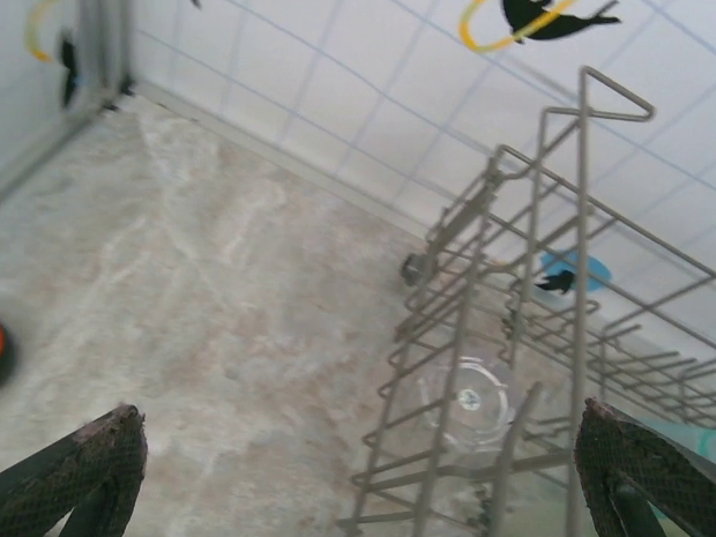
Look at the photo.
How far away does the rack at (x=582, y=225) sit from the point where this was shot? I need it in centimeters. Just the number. 20.9
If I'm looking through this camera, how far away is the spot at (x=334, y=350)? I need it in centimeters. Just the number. 40.0
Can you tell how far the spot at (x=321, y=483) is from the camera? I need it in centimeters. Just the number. 33.9
